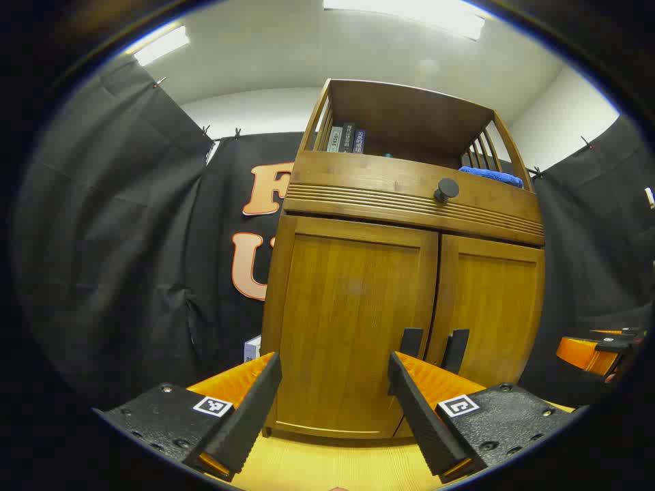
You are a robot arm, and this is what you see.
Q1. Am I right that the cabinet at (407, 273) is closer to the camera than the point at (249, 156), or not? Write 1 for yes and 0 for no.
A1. 1

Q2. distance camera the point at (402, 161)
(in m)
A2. 0.38 meters

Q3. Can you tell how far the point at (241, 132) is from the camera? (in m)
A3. 1.13 meters

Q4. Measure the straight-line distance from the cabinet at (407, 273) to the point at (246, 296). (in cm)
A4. 76 centimeters

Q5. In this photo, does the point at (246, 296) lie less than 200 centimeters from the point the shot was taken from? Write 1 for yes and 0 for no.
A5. 1

